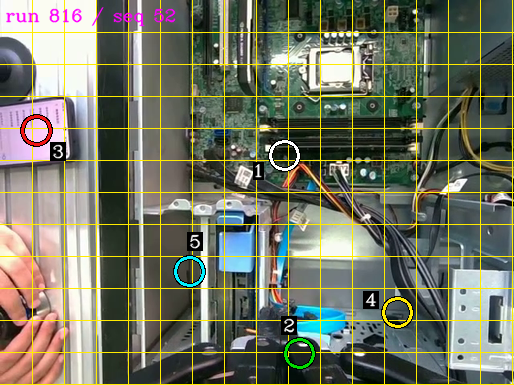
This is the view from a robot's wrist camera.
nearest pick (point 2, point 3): point 2
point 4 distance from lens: 35 centimetres
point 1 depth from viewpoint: 34 centimetres
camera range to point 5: 37 centimetres
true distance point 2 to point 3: 42 centimetres
